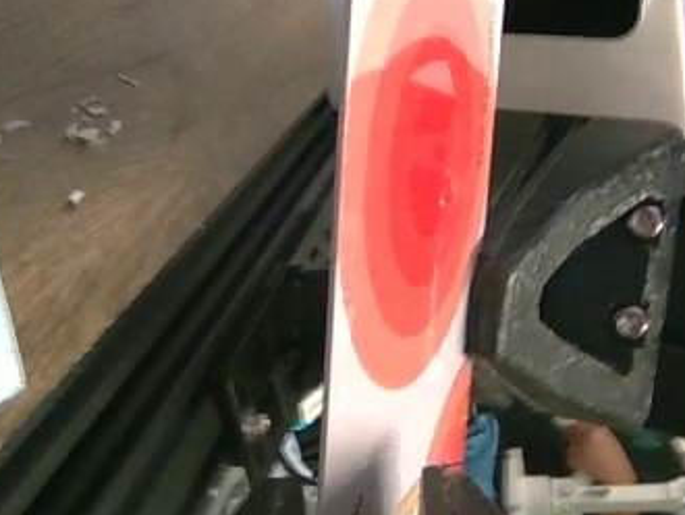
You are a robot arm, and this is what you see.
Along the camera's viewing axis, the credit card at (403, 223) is 9cm out.
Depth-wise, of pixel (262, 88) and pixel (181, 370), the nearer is pixel (181, 370).
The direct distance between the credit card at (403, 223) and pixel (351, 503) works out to 3cm.
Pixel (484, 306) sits 12cm from the camera.
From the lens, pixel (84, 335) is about 28cm away.
